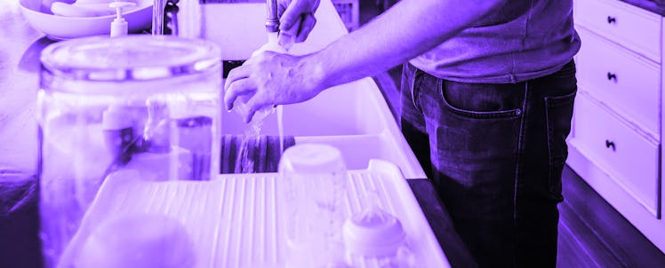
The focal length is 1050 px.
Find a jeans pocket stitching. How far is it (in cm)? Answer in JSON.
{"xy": [475, 113], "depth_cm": 155.2}
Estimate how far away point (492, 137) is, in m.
1.556
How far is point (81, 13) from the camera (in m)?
2.034
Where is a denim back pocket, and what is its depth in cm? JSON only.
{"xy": [557, 137], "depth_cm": 158.9}
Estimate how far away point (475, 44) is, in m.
1.507
